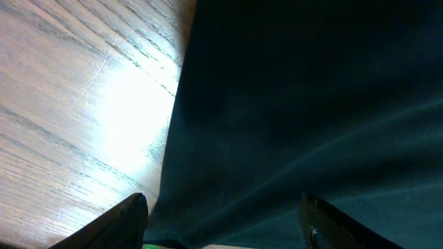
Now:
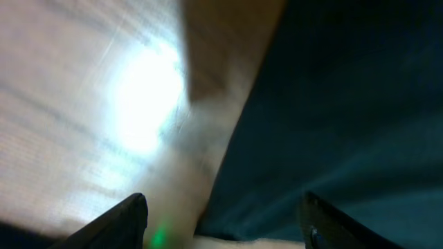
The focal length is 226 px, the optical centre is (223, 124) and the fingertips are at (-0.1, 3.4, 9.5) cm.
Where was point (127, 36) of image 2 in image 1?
[119, 57]
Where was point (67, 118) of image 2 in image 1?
[56, 136]
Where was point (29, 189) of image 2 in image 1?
[16, 204]
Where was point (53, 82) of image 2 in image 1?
[44, 102]
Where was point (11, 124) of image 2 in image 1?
[0, 141]
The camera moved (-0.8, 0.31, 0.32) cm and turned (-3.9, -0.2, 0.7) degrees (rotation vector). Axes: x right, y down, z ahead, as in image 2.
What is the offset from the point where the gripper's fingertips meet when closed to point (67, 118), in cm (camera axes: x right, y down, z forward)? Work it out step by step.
Match in image 1: (56, 136)
Lens distortion: small
With the camera's turn undone = (56, 136) rotated by (3.9, 0.2, -0.7) degrees = (58, 123)
Parallax in x = 58 − 67 = -9 px, too small to triangulate
Estimated depth ≈ 13.9 cm
Right of the camera = (x − centre x) × depth ÷ focal length = (67 − 223) × 13.9 ÷ 226 = -9.6 cm
Down from the camera = (y − centre y) × depth ÷ focal length = (118 − 124) × 13.9 ÷ 226 = -0.4 cm
From the fingertips = (right, down, depth) − fingertips = (-9.6, -0.4, 13.9) − (-0.1, 3.4, 9.5) = (-9.5, -3.8, 4.4) cm
Between the fingers? no
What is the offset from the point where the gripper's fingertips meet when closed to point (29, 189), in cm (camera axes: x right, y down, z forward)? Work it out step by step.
Match in image 1: (16, 204)
Lens distortion: small
With the camera's turn undone = (16, 204) rotated by (3.9, 0.2, -0.7) degrees = (23, 189)
Parallax in x = 23 − 29 = -6 px, too small to triangulate
Estimated depth ≈ 17.1 cm
Right of the camera ≈ -14.9 cm
Down from the camera ≈ 4.9 cm
From the fingertips = (right, down, depth) − fingertips = (-14.9, 4.9, 17.1) − (-0.1, 3.4, 9.5) = (-14.8, 1.5, 7.6) cm
Between the fingers? no
